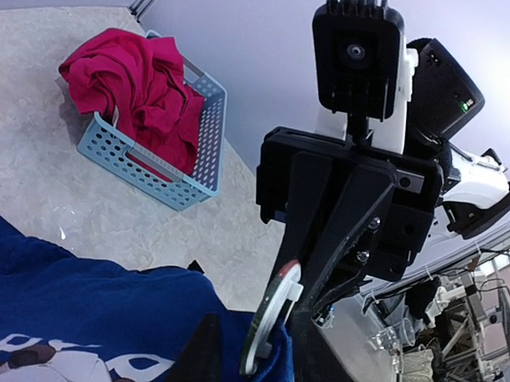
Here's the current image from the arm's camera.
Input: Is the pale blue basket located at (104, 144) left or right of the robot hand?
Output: Left
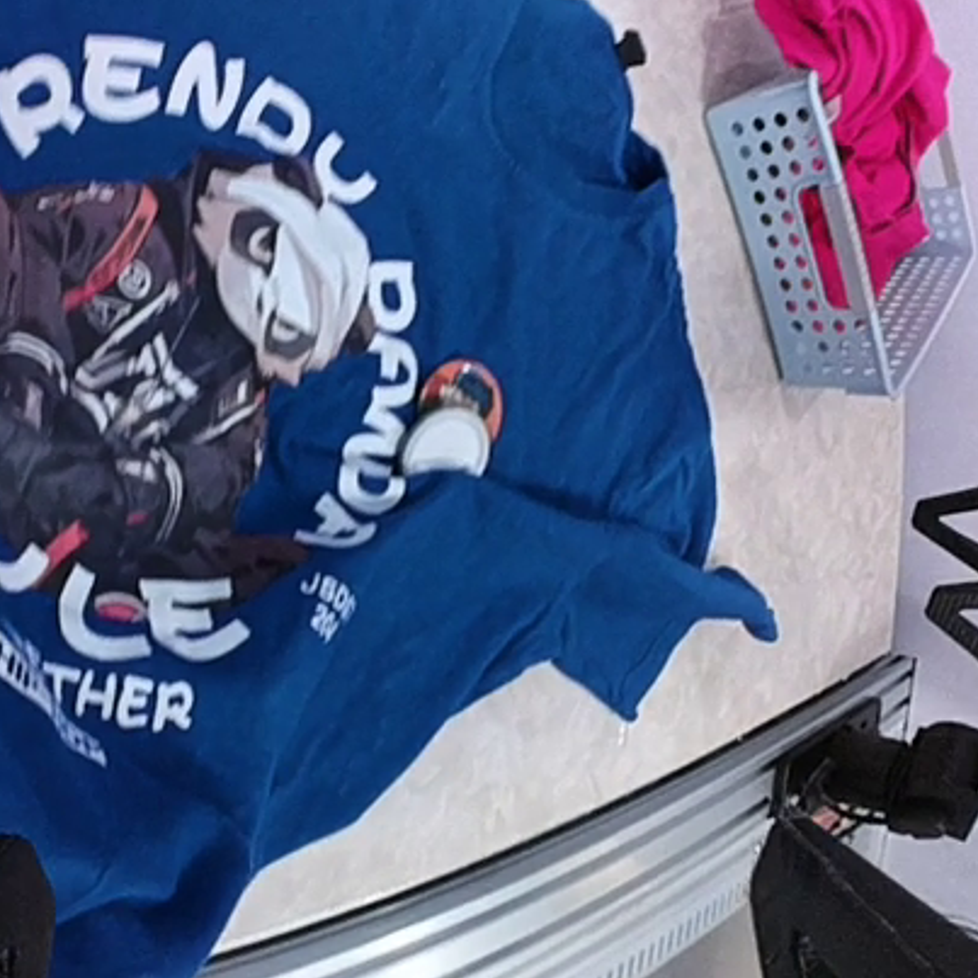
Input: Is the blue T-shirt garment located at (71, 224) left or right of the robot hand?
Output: Left
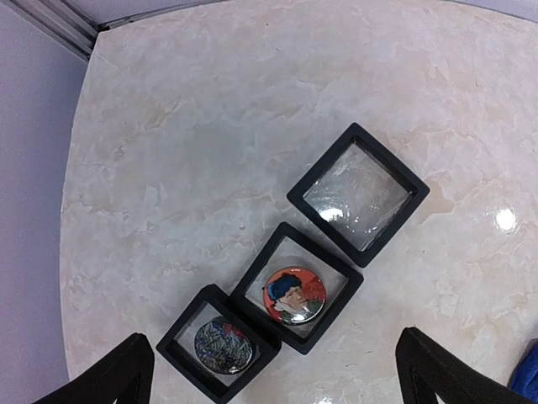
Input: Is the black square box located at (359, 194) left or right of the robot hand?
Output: Right
